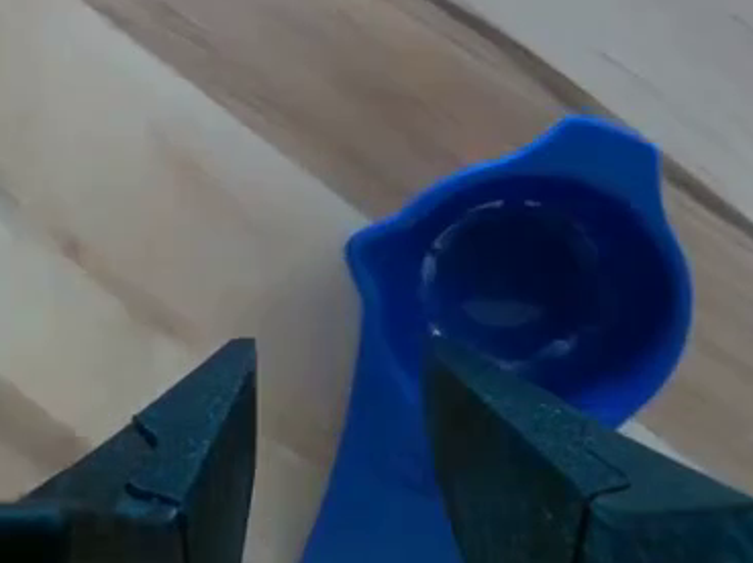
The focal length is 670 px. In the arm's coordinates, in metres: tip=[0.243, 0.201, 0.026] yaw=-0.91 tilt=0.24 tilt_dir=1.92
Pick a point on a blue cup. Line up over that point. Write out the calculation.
Blue cup: pixel (527, 266)
Spot straight below the gripper: (354, 338)
Offset right in the image ≈ 0.030 m
Offset up in the image ≈ 0.011 m
Image right, in the arm's axes = (cos(yaw), sin(yaw)) = (cos(-0.91), sin(-0.91)) = (0.614, -0.790)
Image up, in the arm's axes = (-sin(yaw), cos(yaw)) = (0.790, 0.614)
Move = offset right × image right + offset up × image up = 0.030 × (0.614, -0.790) + 0.011 × (0.790, 0.614) = (0.027, -0.017) m
New position = tip + move = (0.243, 0.201) + (0.027, -0.017) = (0.270, 0.184) m
Length of the move = √(0.027² + (-0.017)²) = 0.032 m
Lined up to begin with (within 0.02 m)? 0.032 ≥ 0.02, so no
